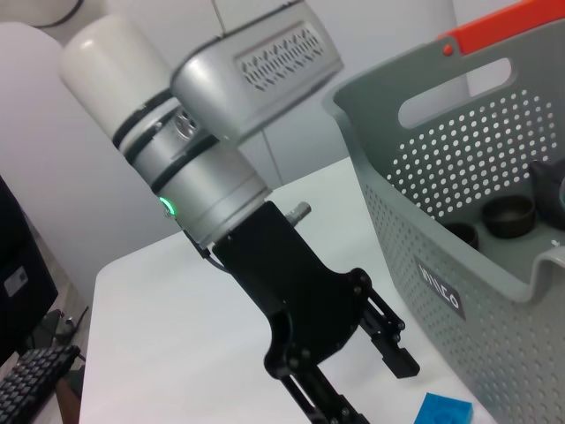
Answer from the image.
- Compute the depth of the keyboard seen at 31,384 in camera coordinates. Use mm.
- 862 millimetres
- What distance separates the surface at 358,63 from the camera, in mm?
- 794 millimetres
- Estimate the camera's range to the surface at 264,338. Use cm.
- 49.1 centimetres
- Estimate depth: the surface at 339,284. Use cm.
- 32.1 centimetres
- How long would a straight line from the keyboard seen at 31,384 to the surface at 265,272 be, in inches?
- 28.6 inches
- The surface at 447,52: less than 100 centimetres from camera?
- Yes
